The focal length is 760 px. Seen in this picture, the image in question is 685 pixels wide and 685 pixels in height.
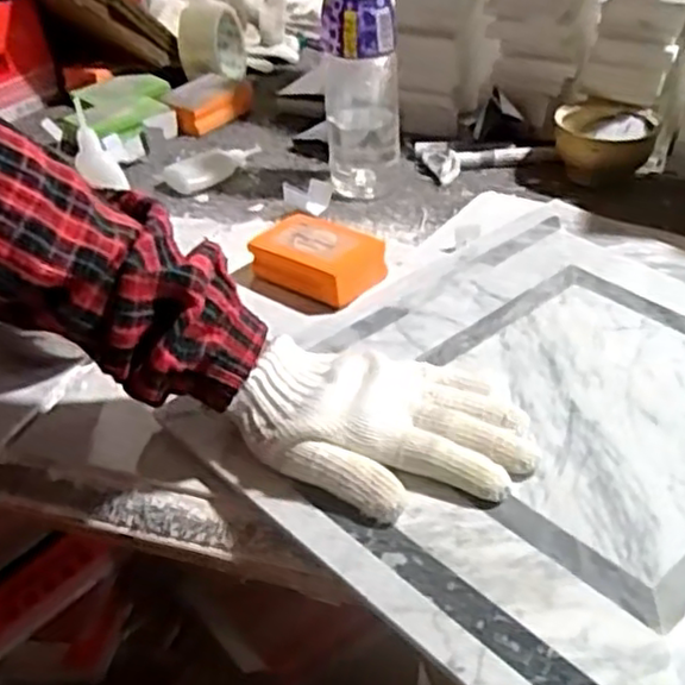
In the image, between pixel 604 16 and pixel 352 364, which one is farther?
pixel 604 16

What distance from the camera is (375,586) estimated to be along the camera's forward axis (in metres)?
0.365

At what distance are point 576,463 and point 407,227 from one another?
349 mm

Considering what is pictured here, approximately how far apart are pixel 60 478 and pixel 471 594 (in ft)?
0.878

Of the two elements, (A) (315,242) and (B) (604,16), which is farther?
(B) (604,16)

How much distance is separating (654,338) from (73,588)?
31.97 inches

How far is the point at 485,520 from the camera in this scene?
39.0 cm

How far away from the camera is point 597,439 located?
17.05 inches

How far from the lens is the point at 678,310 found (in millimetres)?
533

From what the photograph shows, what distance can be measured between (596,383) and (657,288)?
13.1 cm

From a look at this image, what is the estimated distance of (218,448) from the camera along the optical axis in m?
0.462

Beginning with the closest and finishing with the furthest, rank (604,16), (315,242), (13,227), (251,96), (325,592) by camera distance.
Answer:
(13,227) → (325,592) → (315,242) → (604,16) → (251,96)

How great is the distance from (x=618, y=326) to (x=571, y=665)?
0.274 meters

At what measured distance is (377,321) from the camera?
54.9 cm

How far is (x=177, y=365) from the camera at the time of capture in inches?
16.00

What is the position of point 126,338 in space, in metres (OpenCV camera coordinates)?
(-0.102, 0.001, 0.390)

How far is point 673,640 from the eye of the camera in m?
0.317

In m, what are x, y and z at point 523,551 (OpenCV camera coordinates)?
(0.092, 0.107, 0.371)

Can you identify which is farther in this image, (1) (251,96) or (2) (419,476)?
(1) (251,96)

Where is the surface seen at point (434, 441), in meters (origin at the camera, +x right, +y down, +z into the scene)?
(0.051, 0.056, 0.414)

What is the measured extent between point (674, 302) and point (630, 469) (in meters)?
0.184

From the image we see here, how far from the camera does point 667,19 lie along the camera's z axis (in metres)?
0.712

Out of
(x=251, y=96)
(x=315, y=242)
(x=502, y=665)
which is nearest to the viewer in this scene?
(x=502, y=665)
